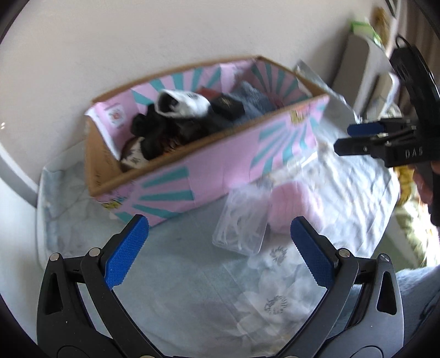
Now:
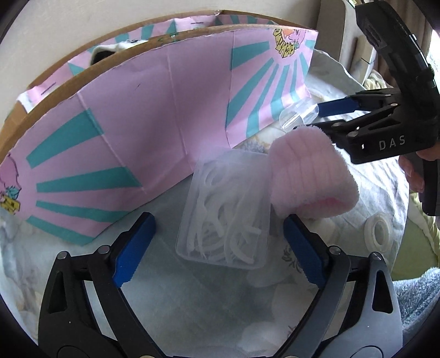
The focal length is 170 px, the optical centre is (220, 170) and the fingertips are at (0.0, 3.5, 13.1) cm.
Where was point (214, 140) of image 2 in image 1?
[241, 177]
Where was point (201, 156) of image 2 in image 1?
[233, 186]
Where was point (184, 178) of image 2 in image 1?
[220, 197]
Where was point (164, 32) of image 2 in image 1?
[211, 75]
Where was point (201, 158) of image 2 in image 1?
[232, 187]
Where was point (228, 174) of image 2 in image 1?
[246, 199]
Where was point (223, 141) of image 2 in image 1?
[247, 177]
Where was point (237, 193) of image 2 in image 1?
[249, 211]
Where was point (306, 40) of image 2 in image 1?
[316, 107]
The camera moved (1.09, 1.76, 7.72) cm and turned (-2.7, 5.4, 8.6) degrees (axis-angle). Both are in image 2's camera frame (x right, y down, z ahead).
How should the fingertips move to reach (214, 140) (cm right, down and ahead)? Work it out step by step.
In image 1: (241, 177)
Lens distortion: small
With the camera's turn undone = (241, 177) rotated by (2.7, -5.4, -8.6) degrees = (225, 167)
Parallax in y = 167 - 140 = 27 px
Pixels from centre = 167 - 170 = -3 px
Depth = (focal length * move down - pixels from centre * move ahead) / parallax = (170 * 1.76 - (-3) * 7.72) / 27 = (299.2 - (-23.16)) / 27 = 322.36 / 27 = 11.9 cm
Right of the camera = (x - centre x) * depth / focal length = (214 - 220) * 11.9 / 170 = -0.4 cm
Down from the camera = (y - centre y) * depth / focal length = (140 - 170) * 11.9 / 170 = -2.1 cm
From the fingertips = (right, down, depth) - fingertips = (-0.4, -2.1, 11.9) - (0.0, 3.5, 13.1) = (-0.4, -5.6, -1.2) cm
Between the fingers? no
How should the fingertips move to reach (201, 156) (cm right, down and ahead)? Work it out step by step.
In image 1: (233, 186)
Lens distortion: too large to triangulate
Depth by eye: about 11.7 cm
Right of the camera = (x - centre x) * depth / focal length = (201 - 220) * 11.7 / 170 = -1.3 cm
Down from the camera = (y - centre y) * depth / focal length = (156 - 170) * 11.7 / 170 = -1.0 cm
From the fingertips = (right, down, depth) - fingertips = (-1.3, -1.0, 11.7) - (0.0, 3.5, 13.1) = (-1.3, -4.5, -1.4) cm
Between the fingers? no
